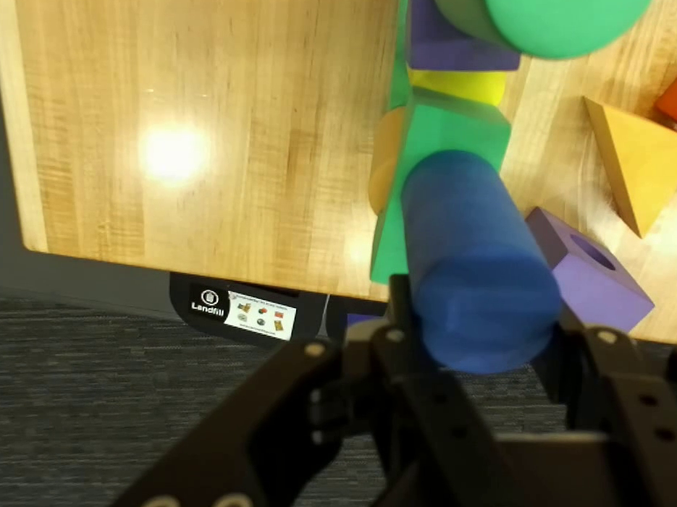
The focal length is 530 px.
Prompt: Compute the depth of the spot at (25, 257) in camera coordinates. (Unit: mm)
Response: 1651

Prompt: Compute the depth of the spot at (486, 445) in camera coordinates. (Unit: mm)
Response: 81

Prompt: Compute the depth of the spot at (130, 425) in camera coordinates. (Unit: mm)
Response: 1946

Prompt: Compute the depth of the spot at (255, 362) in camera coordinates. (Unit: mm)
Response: 1771

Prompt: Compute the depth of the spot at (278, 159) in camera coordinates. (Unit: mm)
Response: 399

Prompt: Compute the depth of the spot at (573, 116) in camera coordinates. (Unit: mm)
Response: 363

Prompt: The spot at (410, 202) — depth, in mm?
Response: 180

